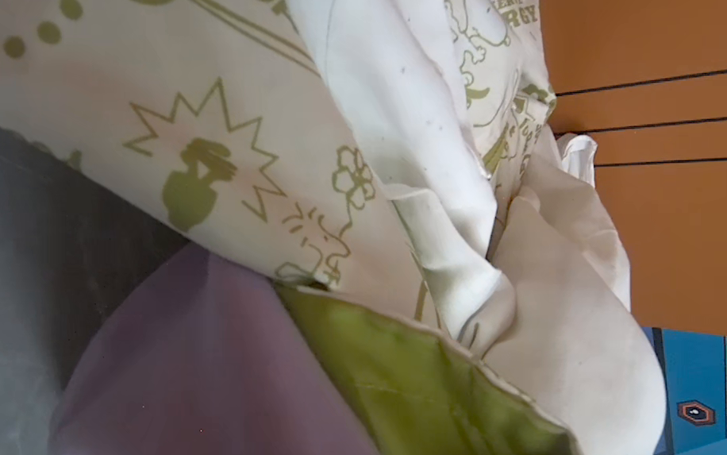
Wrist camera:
camera depth of the spot at pixel [506, 29]	27 centimeters
the spot at pixel [725, 328] depth from viewpoint	54 centimeters
distance camera to the spot at pixel [691, 325]	56 centimeters
depth at the spot at pixel [478, 63]	26 centimeters
nearer item, the spot at pixel [725, 275] vs the spot at pixel [686, 32]	the spot at pixel [686, 32]
camera range to the spot at pixel [637, 169]	51 centimeters
